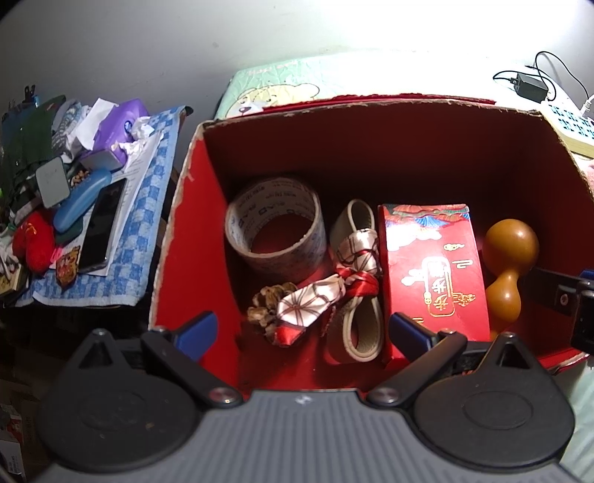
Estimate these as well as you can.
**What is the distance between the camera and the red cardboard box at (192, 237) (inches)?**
6.7 inches

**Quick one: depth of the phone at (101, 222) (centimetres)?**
35.7 centimetres

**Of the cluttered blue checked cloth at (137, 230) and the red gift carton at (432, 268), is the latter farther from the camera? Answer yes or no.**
no

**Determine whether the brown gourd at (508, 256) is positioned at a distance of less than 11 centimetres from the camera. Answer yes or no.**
no

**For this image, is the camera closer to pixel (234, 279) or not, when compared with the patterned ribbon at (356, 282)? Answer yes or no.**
no

